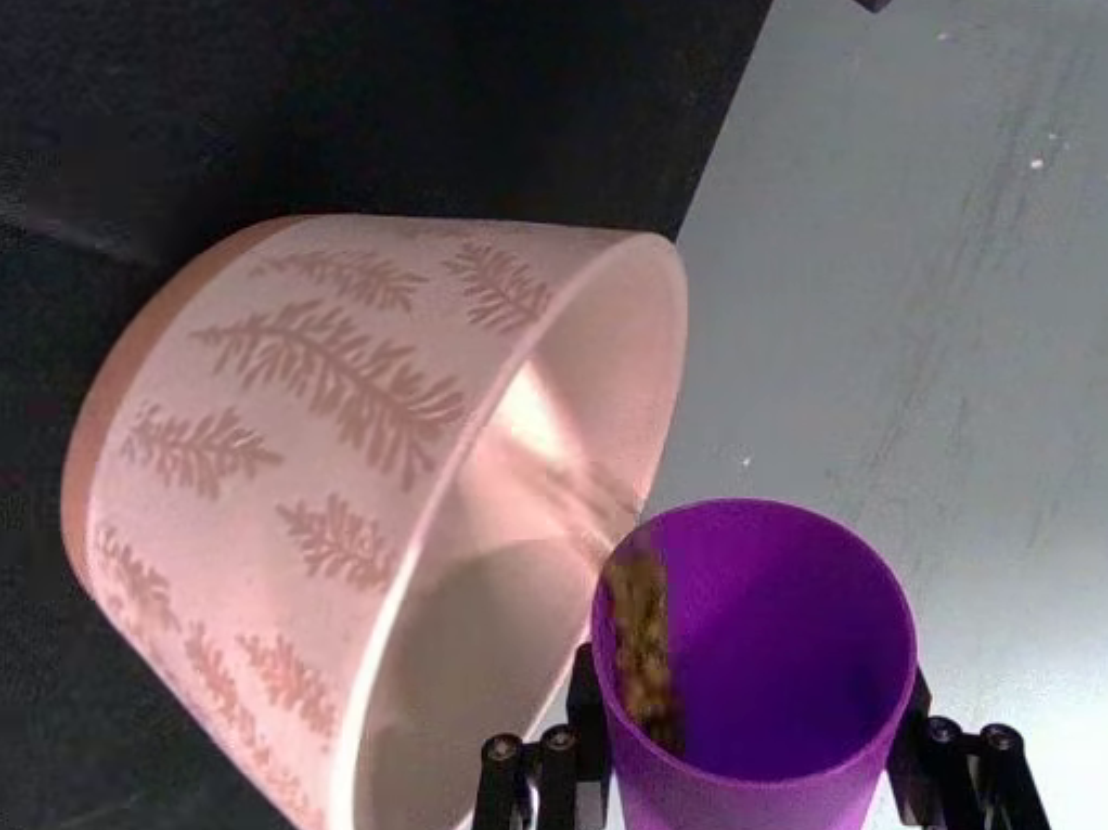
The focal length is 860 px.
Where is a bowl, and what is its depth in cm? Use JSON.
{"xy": [298, 425], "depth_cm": 13.0}
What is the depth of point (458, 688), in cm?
21.2
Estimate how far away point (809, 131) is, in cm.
76.2
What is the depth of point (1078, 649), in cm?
66.1
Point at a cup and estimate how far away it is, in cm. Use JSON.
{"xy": [755, 646], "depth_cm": 16.5}
